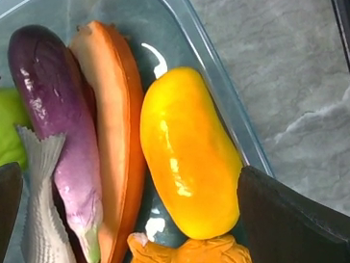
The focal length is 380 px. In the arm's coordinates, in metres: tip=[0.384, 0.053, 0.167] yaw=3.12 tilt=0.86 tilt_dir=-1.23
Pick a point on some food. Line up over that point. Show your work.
Food: pixel (186, 151)
Spot straight below the gripper: (194, 141)
Gap right in the image ≈ -0.005 m
Gap up in the image ≈ -0.007 m
Image right, in the arm's axes = (cos(yaw), sin(yaw)) = (cos(3.12), sin(3.12)) = (-1.000, 0.022)
Image up, in the arm's axes = (-sin(yaw), cos(yaw)) = (-0.022, -1.000)
Move = gap right × image right + gap up × image up = -0.005 × (-1.000, 0.022) + (-0.007) × (-0.022, -1.000) = (0.005, 0.007) m
New position = tip + move = (0.384, 0.053) + (0.005, 0.007) = (0.389, 0.060) m
Length of the move = √(0.005² + 0.007²) = 0.009 m
Lined up to begin with (within 0.02 m)? 0.009 < 0.02, so yes
